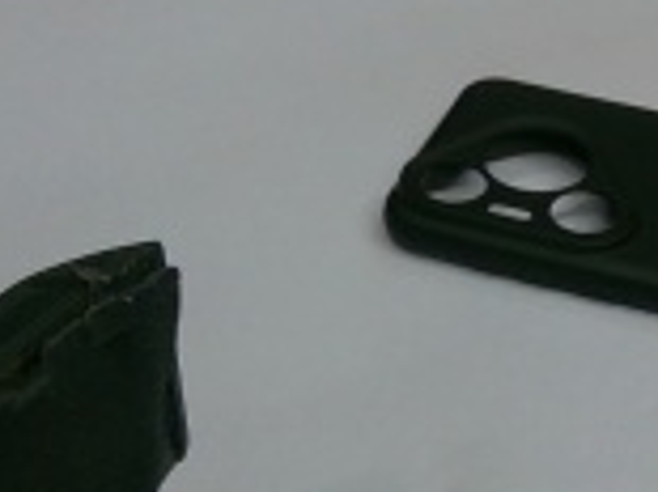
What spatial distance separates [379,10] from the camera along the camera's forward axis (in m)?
0.340

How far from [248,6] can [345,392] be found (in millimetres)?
187

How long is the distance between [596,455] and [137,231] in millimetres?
134

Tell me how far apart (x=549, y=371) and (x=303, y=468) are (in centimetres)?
5.8

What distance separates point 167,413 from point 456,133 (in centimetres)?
18.2

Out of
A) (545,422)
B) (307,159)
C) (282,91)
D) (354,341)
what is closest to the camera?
(545,422)

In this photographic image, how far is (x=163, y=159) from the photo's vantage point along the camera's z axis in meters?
0.280

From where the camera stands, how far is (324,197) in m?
0.260

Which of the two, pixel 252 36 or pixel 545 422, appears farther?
pixel 252 36

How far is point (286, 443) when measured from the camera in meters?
0.199

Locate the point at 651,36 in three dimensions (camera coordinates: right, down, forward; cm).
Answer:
(11.5, -7.6, 31.5)

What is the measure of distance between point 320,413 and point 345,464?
0.014 m

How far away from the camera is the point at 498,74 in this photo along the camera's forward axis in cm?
30.2

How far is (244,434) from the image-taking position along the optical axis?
0.202 metres

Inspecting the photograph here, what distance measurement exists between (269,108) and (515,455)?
0.487ft

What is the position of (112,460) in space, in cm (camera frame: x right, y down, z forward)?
(-1.7, 1.8, 8.3)

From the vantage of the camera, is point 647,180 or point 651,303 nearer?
point 651,303

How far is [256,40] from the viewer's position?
0.329m

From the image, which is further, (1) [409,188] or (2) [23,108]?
(2) [23,108]

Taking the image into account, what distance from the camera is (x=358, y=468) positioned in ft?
0.630

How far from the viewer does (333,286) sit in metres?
0.234

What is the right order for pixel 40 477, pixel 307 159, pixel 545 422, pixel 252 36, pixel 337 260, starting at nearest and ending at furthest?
pixel 40 477 → pixel 545 422 → pixel 337 260 → pixel 307 159 → pixel 252 36

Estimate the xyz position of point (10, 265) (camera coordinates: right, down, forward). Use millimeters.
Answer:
(-76, 5, 250)
